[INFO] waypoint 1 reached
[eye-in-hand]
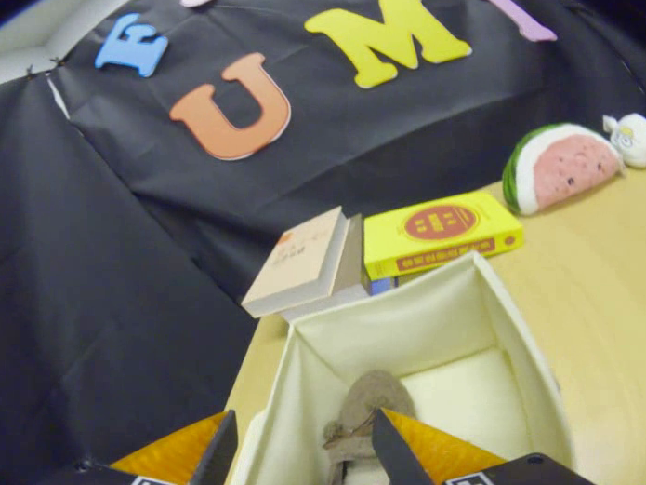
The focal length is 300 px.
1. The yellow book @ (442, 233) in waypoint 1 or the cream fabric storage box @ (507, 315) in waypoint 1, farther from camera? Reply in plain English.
Measured from the camera, the farther of the yellow book @ (442, 233) in waypoint 1 and the cream fabric storage box @ (507, 315) in waypoint 1 is the yellow book.
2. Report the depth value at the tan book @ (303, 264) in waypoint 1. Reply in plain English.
The tan book @ (303, 264) in waypoint 1 appears at a camera distance of 20.7 inches.
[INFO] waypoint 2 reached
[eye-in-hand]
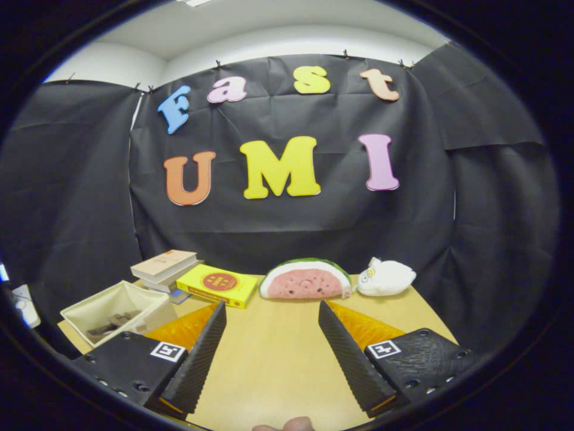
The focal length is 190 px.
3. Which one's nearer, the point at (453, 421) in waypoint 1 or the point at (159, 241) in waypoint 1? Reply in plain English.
For the point at (453, 421) in waypoint 1 versus the point at (159, 241) in waypoint 1, closer to the camera is the point at (453, 421) in waypoint 1.
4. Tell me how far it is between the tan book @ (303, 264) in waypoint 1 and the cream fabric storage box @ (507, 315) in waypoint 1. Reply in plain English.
From the tan book @ (303, 264) in waypoint 1 to the cream fabric storage box @ (507, 315) in waypoint 1 it is 15.1 inches.
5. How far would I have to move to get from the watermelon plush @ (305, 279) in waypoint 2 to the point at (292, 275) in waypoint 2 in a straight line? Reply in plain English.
The point at (292, 275) in waypoint 2 lies at a distance from the watermelon plush @ (305, 279) in waypoint 2 of about 1.9 inches.
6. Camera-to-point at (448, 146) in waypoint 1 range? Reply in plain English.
The distance between the camera and the point at (448, 146) in waypoint 1 comes out to 28.3 inches.
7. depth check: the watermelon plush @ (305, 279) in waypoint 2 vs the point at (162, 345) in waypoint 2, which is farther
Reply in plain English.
Of the watermelon plush @ (305, 279) in waypoint 2 and the point at (162, 345) in waypoint 2, the one sitting further away is the watermelon plush @ (305, 279) in waypoint 2.
